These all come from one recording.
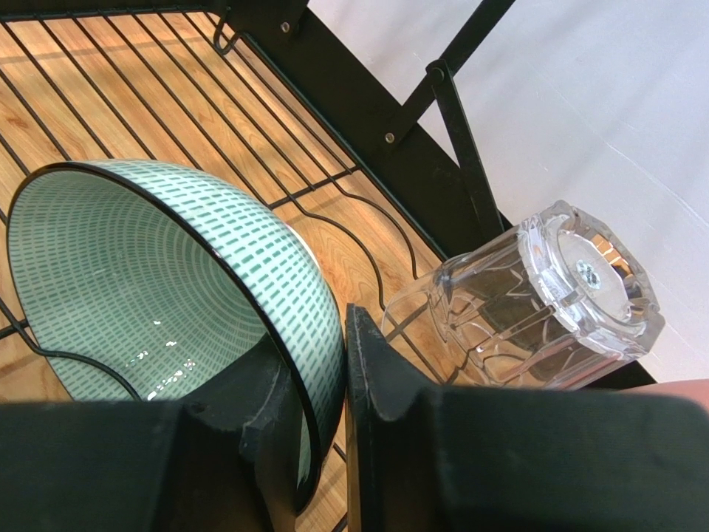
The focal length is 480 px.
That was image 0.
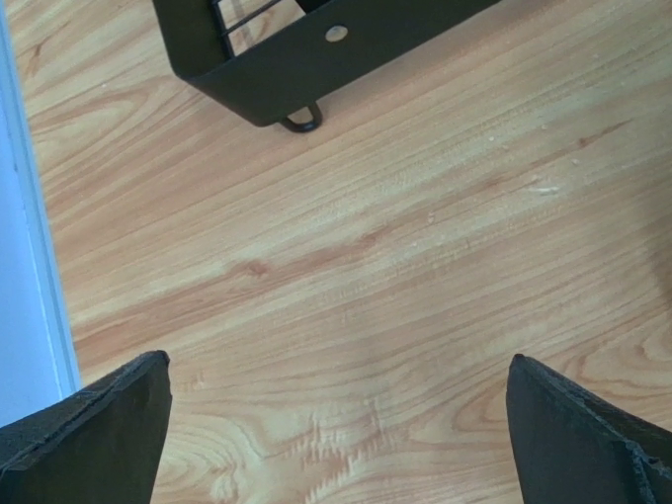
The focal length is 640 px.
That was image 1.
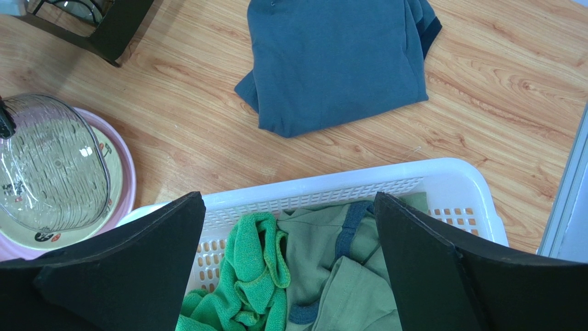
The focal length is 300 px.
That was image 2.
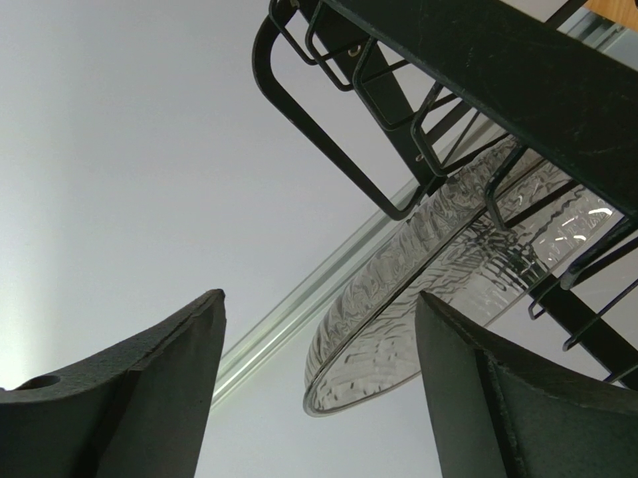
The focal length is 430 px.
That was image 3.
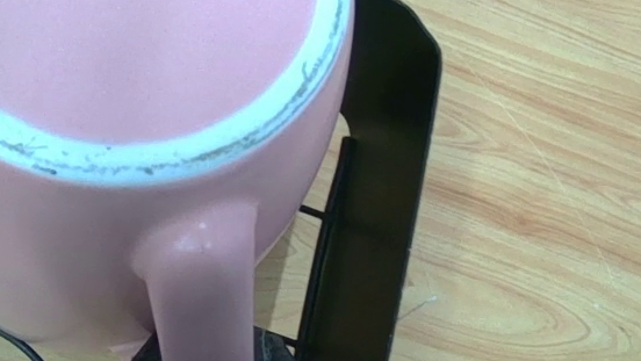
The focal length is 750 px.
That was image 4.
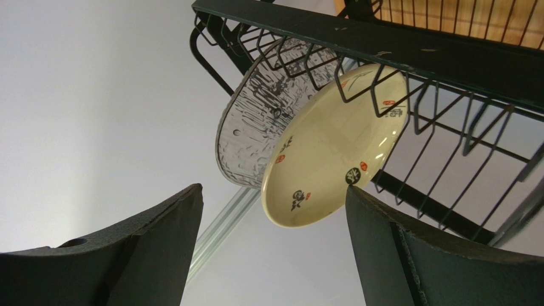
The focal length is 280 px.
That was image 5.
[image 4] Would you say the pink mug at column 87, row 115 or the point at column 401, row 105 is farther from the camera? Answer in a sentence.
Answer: I think the point at column 401, row 105.
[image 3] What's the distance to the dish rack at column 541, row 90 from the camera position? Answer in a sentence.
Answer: The dish rack at column 541, row 90 sits about 0.071m away.
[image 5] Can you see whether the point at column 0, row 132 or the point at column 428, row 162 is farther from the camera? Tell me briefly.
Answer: the point at column 428, row 162
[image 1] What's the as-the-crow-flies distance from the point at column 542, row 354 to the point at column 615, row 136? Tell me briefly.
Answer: Estimated: 0.087m.
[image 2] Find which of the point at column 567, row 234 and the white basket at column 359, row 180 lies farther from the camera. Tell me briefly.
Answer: the point at column 567, row 234
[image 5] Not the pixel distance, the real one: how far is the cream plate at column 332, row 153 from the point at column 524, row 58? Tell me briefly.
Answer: Around 0.145m.
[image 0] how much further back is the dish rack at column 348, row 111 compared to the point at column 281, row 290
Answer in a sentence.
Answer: It's 0.181m deeper.
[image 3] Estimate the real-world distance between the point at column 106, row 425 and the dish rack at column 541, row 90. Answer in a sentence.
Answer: I get 0.087m.
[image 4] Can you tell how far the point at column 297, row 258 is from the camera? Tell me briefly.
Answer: 0.223m from the camera.
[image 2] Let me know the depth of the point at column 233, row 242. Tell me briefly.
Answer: 0.309m.
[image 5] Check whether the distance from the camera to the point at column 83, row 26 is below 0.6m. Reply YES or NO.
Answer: YES
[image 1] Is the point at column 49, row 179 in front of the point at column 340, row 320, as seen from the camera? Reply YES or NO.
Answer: NO
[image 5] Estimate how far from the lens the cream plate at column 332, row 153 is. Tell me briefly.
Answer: 0.233m, roughly.
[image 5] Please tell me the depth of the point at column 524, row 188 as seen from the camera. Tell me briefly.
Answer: Around 0.404m.
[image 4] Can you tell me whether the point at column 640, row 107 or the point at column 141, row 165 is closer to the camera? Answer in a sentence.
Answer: That's the point at column 141, row 165.
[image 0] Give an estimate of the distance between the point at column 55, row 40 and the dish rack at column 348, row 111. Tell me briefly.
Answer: roughly 0.170m
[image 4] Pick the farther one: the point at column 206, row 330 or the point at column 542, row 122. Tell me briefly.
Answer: The point at column 542, row 122, by depth.
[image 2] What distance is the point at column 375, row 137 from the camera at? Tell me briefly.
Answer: Depth: 0.384m.
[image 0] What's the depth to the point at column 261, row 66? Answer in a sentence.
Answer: I'd say 0.338m.
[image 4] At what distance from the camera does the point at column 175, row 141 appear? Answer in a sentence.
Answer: It's about 0.093m away.
